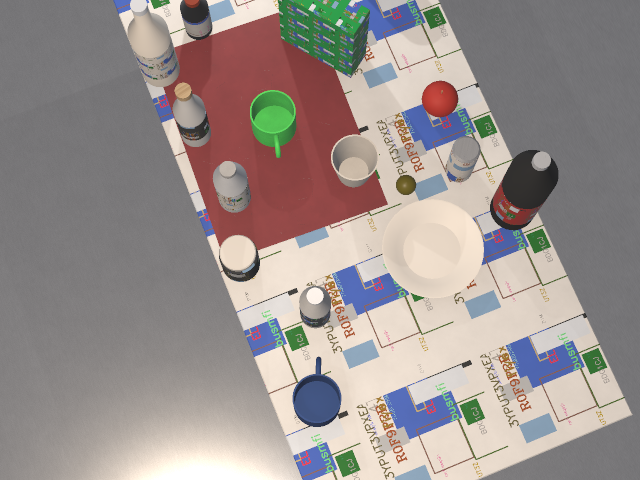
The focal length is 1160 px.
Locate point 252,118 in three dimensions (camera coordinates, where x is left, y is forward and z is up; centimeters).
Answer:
(13.2, 227.2, 23.8)

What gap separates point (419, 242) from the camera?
7.384ft

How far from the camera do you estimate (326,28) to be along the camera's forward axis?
2.17 meters

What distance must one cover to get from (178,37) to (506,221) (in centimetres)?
75.9

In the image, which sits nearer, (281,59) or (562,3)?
(281,59)

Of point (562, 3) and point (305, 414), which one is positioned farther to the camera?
point (562, 3)

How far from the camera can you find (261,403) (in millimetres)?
2956

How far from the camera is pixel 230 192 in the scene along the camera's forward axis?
213.9 centimetres

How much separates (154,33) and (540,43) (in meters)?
1.41

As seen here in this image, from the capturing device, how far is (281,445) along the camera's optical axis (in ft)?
9.61

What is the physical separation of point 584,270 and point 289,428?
1181mm

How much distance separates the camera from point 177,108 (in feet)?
7.03

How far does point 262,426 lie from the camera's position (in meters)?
2.94

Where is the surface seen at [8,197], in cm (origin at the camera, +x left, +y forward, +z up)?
(82.8, 308.5, 11.3)

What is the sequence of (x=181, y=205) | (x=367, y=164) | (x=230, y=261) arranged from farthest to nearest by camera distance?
(x=181, y=205), (x=367, y=164), (x=230, y=261)

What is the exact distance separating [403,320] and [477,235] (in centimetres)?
21.8

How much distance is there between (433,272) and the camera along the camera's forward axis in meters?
2.24
